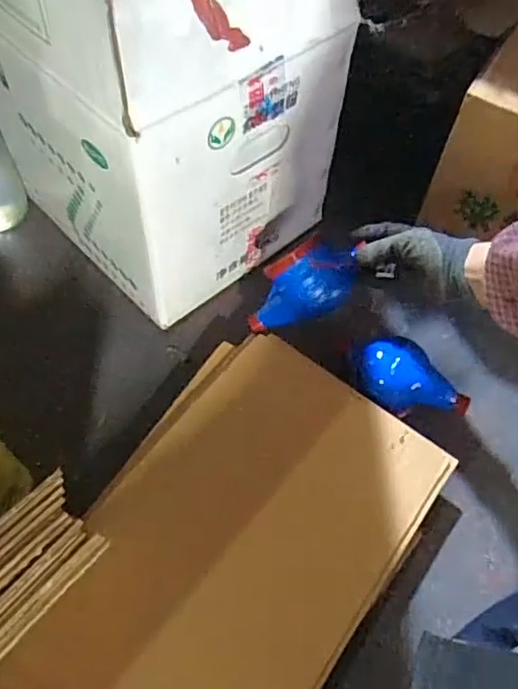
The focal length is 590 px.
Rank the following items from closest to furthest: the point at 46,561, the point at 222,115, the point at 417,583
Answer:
the point at 46,561 < the point at 222,115 < the point at 417,583

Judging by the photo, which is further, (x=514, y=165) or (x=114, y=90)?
(x=514, y=165)

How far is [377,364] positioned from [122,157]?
359mm

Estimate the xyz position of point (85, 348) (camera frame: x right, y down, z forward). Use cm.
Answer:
(-23.6, 0.4, 81.2)

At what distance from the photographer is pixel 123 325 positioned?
812 millimetres

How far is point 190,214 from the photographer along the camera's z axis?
2.042ft

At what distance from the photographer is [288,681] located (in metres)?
0.522

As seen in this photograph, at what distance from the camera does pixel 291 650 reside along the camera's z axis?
53.3 centimetres

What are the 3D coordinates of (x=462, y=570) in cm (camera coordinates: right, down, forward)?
(21.5, 23.8, 63.5)

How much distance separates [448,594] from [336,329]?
0.334 m

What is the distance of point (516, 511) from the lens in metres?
0.664

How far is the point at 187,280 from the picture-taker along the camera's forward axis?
0.712 m

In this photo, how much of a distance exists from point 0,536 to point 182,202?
0.347 metres

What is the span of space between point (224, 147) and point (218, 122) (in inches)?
1.32

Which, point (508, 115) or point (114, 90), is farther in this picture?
point (508, 115)

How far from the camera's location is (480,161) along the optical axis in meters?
0.642

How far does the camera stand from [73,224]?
2.495 feet

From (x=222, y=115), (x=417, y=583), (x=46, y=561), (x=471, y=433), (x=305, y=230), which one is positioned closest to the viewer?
(x=46, y=561)

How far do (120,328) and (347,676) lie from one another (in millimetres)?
494

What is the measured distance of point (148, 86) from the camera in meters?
0.485

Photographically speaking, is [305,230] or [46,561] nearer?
[46,561]

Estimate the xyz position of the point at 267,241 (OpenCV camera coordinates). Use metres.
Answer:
(0.011, -0.139, 0.788)

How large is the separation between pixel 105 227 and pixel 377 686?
55.1 centimetres
